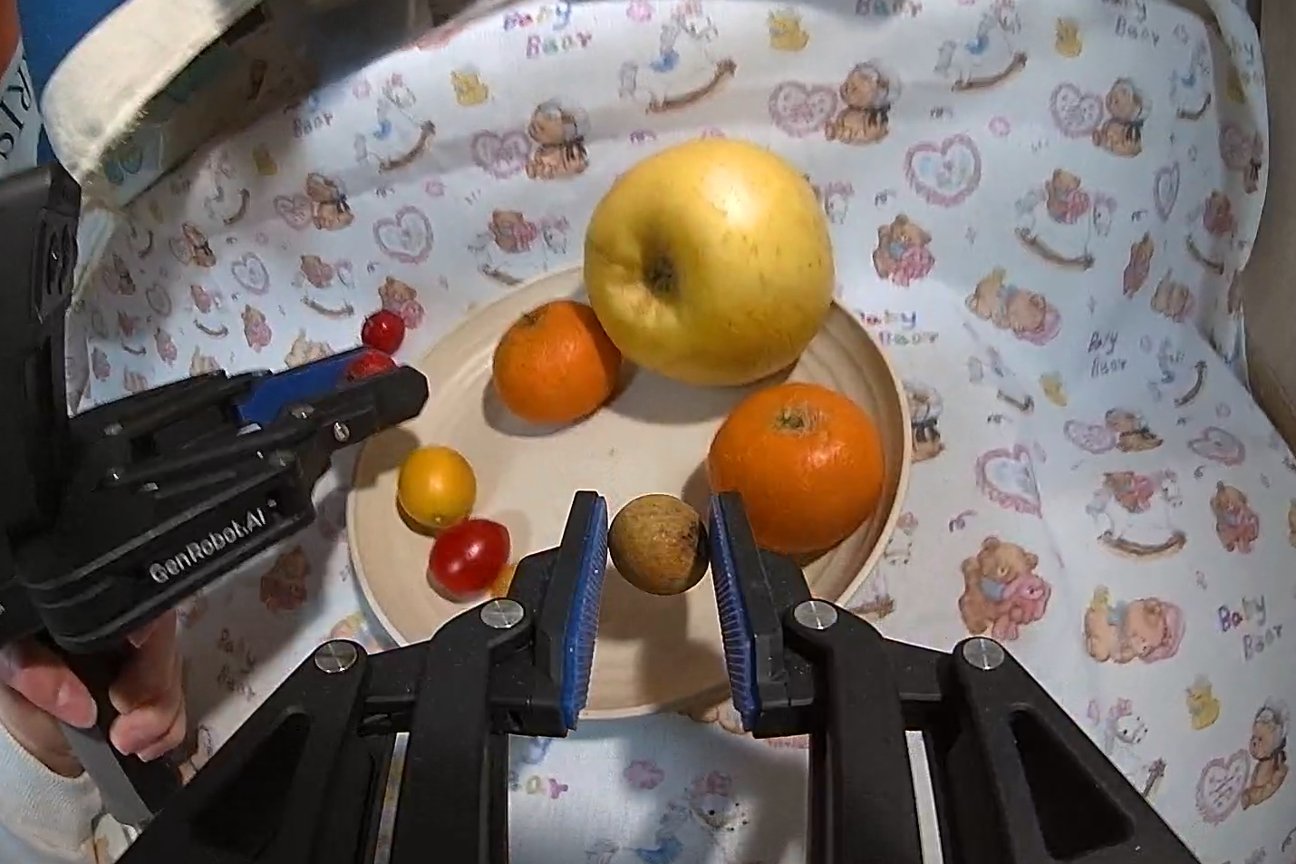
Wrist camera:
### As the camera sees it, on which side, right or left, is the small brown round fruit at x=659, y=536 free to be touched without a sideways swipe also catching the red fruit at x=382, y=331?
Right

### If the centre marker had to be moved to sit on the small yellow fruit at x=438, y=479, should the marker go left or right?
Left

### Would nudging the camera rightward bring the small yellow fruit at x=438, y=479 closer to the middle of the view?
No

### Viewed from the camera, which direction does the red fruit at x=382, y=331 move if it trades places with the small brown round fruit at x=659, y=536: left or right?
Right

